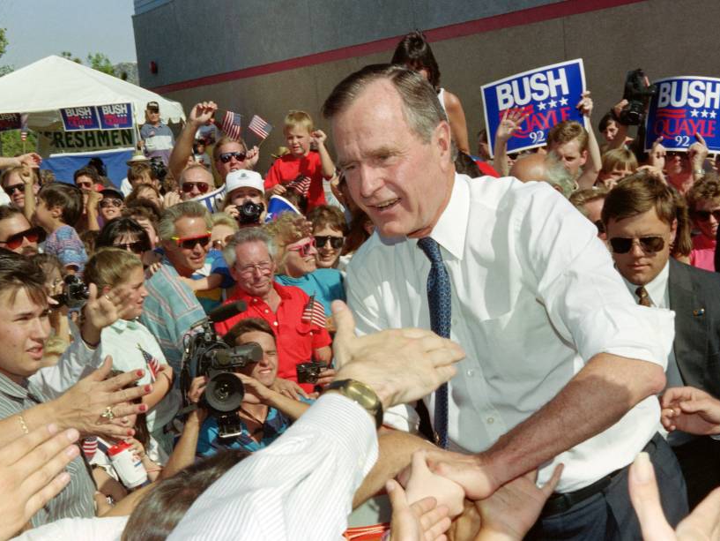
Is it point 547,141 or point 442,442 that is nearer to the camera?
point 442,442

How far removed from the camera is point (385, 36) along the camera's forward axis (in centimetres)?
1534

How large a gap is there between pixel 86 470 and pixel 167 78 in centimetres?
2228

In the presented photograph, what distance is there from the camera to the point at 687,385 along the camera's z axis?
3017 millimetres

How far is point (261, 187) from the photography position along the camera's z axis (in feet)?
22.8

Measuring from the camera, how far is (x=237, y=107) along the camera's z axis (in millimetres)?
20465

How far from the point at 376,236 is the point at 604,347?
0.98 m

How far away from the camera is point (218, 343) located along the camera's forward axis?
372 centimetres

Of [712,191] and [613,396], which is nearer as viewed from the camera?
[613,396]

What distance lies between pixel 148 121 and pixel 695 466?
43.0 ft

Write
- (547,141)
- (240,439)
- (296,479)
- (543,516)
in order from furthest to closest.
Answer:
(547,141) → (240,439) → (543,516) → (296,479)

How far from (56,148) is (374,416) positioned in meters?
16.7

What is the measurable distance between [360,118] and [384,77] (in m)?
0.15

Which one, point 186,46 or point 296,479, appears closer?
point 296,479

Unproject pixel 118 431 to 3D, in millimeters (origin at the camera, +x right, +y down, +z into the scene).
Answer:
(-855, 568, 2869)

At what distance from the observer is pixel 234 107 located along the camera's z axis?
20575 millimetres

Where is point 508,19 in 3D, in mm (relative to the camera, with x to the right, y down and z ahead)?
(2382, -4002, 12936)

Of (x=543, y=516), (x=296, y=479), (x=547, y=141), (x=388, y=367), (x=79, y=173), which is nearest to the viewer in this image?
(x=296, y=479)

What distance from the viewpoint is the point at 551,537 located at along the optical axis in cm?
236

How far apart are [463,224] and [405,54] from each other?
9.34 feet

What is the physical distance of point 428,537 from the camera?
170 centimetres

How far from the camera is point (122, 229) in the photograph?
18.4 ft

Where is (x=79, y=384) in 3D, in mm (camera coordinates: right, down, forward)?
(-966, 392, 2795)
